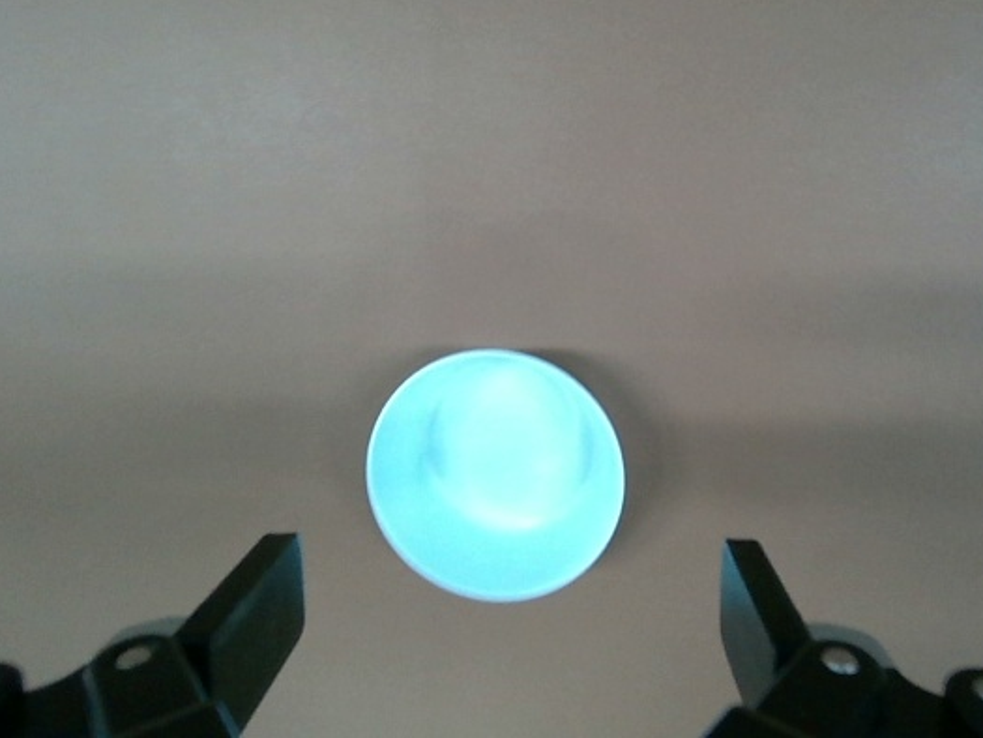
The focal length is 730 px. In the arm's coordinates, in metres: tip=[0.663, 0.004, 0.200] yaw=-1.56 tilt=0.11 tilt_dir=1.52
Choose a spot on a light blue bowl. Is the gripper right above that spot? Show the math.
Light blue bowl: at (493, 457)
Spot straight below the gripper: (576, 387)
Gap right in the image ≈ -0.047 m
Gap up in the image ≈ -0.047 m
Image right, in the arm's axes = (cos(yaw), sin(yaw)) = (cos(-1.56), sin(-1.56)) = (0.011, -1.000)
Image up, in the arm's axes = (-sin(yaw), cos(yaw)) = (1.000, 0.011)
Move = gap right * image right + gap up * image up = -0.047 * (0.011, -1.000) + (-0.047) * (1.000, 0.011) = (-0.048, 0.046) m
New position = tip + move = (0.663, 0.004) + (-0.048, 0.046) = (0.615, 0.050) m
Length of the move = sqrt((-0.048)^2 + 0.046^2) = 0.066 m
Lined up (within 0.02 m)? 0.066 >= 0.02, so no
